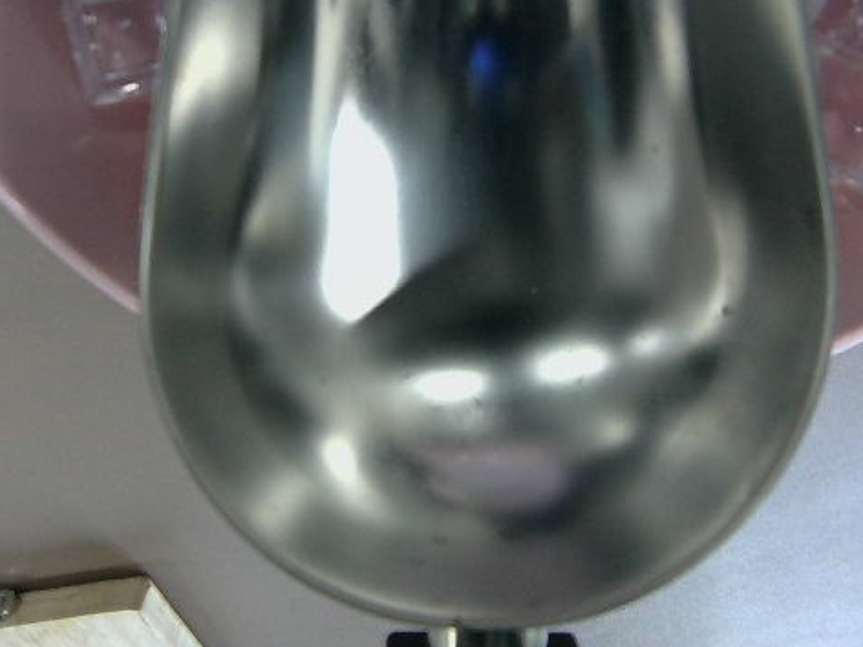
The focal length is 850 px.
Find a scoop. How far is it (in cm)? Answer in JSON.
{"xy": [479, 240], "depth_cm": 13.6}
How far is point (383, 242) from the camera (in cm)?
13.6
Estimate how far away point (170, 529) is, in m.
0.348
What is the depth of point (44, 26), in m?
0.157
